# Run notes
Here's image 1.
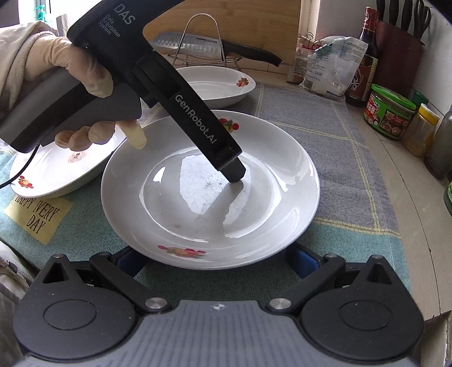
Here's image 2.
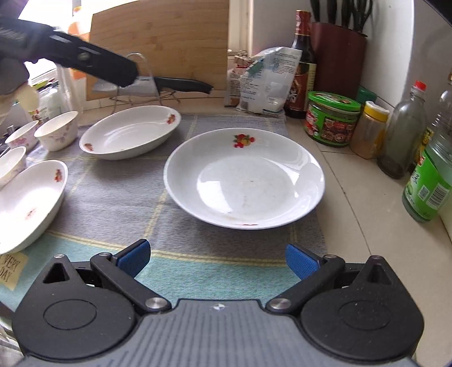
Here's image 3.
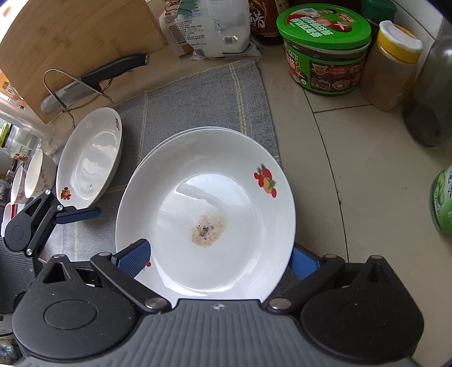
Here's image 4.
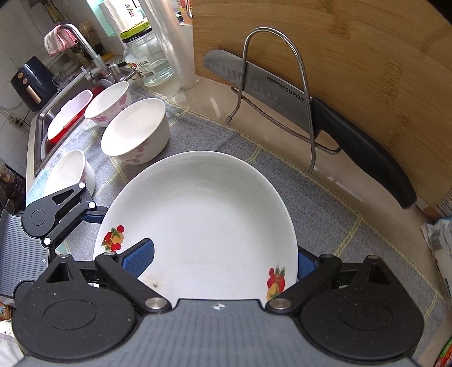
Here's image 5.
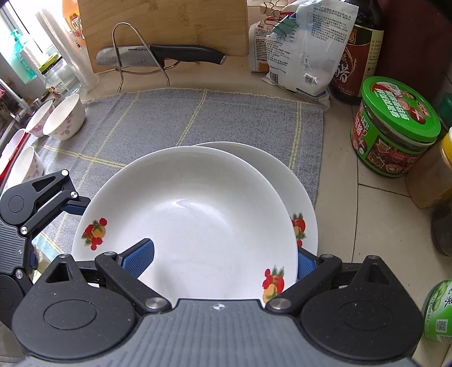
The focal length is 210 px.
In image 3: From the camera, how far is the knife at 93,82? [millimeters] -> 270 millimeters from the camera.
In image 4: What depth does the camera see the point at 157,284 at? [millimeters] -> Around 147 millimeters.
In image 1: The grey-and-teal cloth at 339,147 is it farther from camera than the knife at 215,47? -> No.
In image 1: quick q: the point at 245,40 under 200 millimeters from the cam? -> No.
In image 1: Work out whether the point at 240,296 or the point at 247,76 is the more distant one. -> Probably the point at 247,76.
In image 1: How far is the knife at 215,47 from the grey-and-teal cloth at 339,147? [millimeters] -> That's roughly 314 millimeters.
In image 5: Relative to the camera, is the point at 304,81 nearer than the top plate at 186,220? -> No.
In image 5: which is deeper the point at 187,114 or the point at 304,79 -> The point at 187,114 is deeper.
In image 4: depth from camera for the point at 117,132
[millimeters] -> About 294 millimeters from the camera.
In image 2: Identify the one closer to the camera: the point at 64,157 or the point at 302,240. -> Looks like the point at 302,240.
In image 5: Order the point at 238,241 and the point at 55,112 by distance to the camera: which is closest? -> That would be the point at 238,241.
